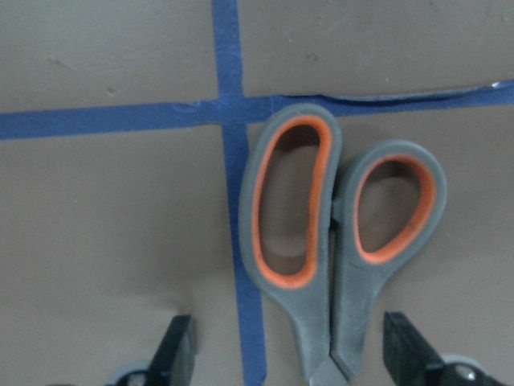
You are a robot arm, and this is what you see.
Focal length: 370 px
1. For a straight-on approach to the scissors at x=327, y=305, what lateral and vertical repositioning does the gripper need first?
14 millimetres right, 19 millimetres up
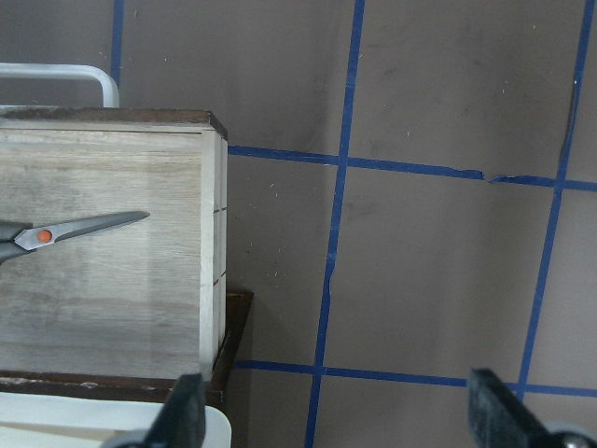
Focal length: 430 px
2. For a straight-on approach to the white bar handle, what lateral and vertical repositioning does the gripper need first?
217 millimetres left, 151 millimetres up
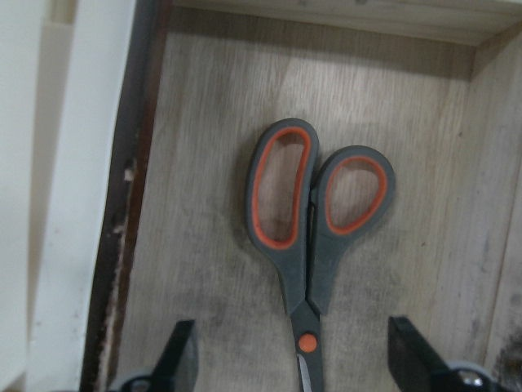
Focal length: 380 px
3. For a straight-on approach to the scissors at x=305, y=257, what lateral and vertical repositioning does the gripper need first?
11 millimetres right, 21 millimetres up
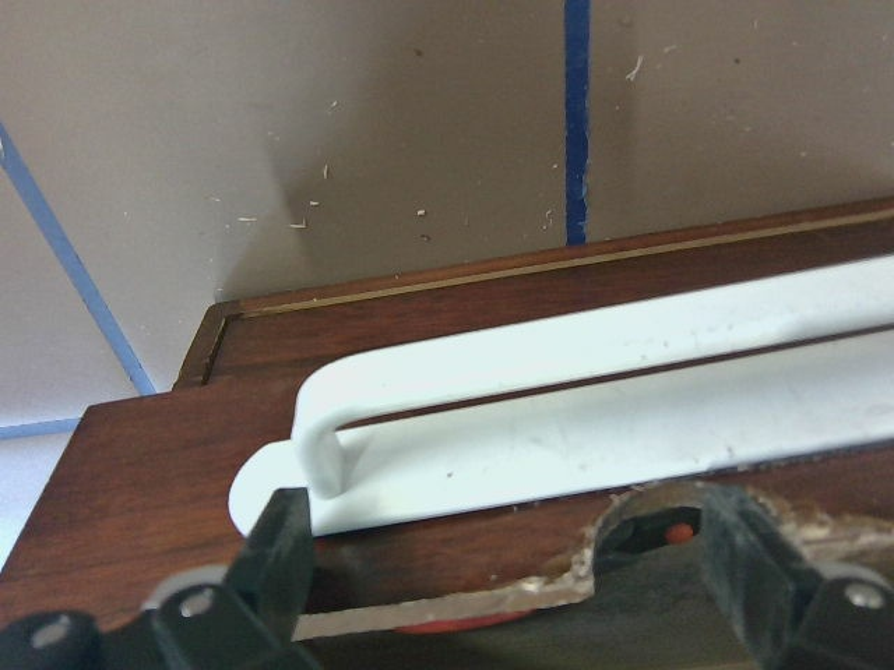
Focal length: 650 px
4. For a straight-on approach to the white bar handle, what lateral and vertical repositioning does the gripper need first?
88 millimetres right, 45 millimetres up
